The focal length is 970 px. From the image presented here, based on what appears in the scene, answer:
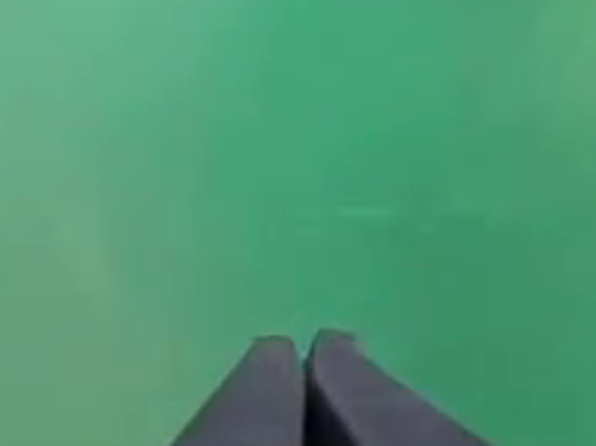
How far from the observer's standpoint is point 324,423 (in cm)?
8.4

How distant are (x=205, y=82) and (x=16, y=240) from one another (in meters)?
0.08

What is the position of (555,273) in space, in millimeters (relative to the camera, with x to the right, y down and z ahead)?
(81, 16, 318)

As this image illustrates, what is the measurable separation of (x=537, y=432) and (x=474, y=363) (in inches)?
1.06

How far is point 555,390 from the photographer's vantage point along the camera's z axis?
30.5cm

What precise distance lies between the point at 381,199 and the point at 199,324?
0.239ft

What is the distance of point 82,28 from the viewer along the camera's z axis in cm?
34.0

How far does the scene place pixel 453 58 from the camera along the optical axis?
0.34 meters

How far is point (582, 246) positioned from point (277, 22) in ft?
0.42

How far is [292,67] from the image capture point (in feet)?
1.11

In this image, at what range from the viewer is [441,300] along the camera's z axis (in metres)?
0.31

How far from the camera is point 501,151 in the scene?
1.087ft

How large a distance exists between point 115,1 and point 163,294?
0.11m

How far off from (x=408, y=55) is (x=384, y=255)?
74mm

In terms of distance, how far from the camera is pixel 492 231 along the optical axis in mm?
322

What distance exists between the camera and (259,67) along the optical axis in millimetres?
338

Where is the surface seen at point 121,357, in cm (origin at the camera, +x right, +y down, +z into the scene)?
(-5.6, 4.2, 30.1)

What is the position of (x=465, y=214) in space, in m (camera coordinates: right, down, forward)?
(0.054, -0.003, 0.323)
